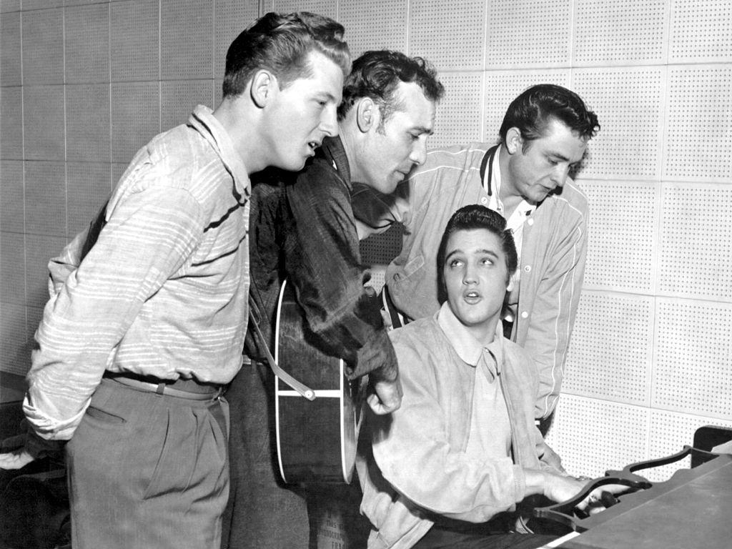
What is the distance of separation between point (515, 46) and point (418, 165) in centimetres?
86

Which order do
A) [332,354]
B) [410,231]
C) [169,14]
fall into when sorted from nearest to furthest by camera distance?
[332,354] → [410,231] → [169,14]

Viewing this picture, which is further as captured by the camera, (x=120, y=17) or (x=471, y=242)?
(x=120, y=17)

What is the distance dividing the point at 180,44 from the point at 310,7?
36.7 inches

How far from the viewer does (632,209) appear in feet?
11.7

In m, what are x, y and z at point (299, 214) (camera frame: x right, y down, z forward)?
(-0.19, -0.17, 2.36)

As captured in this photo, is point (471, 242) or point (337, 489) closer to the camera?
point (471, 242)

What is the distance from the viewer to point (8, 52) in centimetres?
579

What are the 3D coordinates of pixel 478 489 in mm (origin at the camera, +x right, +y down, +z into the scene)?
(338, 644, 2496)

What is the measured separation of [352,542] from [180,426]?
1.88 meters

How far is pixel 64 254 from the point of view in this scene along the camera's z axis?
2143 mm

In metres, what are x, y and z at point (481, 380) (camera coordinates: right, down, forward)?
(0.40, 0.37, 2.89)

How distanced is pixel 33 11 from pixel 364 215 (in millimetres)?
3510

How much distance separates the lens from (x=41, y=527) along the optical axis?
3648 mm

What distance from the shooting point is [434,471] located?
8.27 feet

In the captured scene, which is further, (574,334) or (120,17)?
(120,17)

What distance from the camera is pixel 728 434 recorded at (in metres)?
2.57

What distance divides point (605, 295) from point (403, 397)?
137cm

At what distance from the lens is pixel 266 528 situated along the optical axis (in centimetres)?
272

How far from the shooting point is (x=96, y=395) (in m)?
1.93

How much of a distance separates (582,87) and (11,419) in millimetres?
3737

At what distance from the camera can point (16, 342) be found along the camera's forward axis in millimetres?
5754

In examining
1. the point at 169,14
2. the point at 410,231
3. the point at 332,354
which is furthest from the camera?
the point at 169,14
